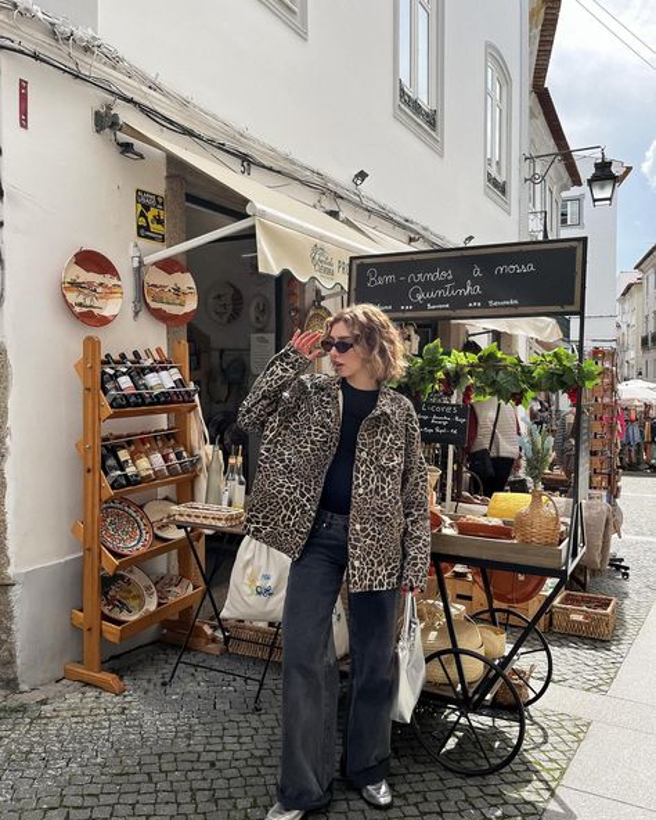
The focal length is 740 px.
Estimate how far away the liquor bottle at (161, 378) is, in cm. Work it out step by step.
Edges: (148, 348), (175, 402)
Real span ≈ 36.7 cm
Apparent span = sqrt((175 - 148)^2 + (402 - 348)^2) = 60 px
Distance from the camera = focal length * real span / apparent span = 740 * 36.7 / 60 = 452.6 cm
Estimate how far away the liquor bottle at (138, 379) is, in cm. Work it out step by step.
Edges: (124, 353), (130, 405)
Real span ≈ 30.6 cm
Apparent span = sqrt((130 - 124)^2 + (405 - 353)^2) = 52 px
Distance from the camera = focal length * real span / apparent span = 740 * 30.6 / 52 = 435.5 cm
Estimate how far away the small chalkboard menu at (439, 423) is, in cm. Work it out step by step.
Edges: (415, 411), (469, 411)
Real span ≈ 29.4 cm
Apparent span = 469 - 415 = 54 px
Distance from the camera = focal length * real span / apparent span = 740 * 29.4 / 54 = 402.9 cm
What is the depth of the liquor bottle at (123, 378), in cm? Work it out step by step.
Edges: (123, 353), (123, 408)
Real span ≈ 31.1 cm
Apparent span = 408 - 353 = 55 px
Distance from the camera = focal length * real span / apparent span = 740 * 31.1 / 55 = 418.4 cm
